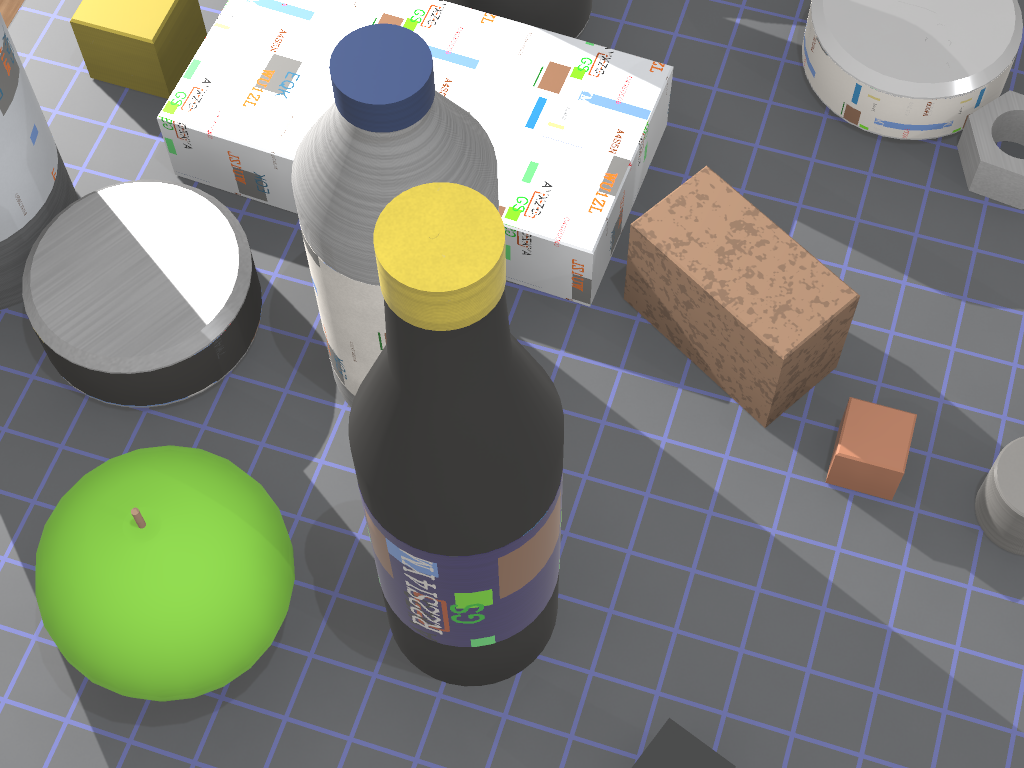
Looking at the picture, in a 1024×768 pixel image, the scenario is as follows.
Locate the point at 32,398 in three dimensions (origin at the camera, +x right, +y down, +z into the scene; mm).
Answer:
(-181, 5, 614)

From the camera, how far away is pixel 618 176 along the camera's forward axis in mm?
613

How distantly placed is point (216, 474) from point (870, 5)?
32.9 cm

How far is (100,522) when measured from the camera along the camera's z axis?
0.506 meters

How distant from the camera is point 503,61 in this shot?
25.19 inches

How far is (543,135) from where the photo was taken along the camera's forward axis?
2.041ft

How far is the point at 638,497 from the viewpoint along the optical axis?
59.1 cm

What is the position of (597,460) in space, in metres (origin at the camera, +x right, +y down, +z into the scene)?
(0.031, 0.028, 0.598)

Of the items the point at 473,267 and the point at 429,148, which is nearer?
the point at 473,267

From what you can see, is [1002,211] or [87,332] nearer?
[87,332]

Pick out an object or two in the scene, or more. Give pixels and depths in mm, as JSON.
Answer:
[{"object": "bottle", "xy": [458, 447], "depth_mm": 418}]

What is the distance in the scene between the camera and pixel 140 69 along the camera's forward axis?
0.668m

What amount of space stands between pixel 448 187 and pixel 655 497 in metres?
0.241

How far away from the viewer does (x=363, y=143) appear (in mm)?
482

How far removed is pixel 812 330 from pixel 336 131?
18.3cm

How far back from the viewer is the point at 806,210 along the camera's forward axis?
0.651m

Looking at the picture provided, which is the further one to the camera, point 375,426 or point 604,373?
point 604,373

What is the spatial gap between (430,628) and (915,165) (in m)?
0.292
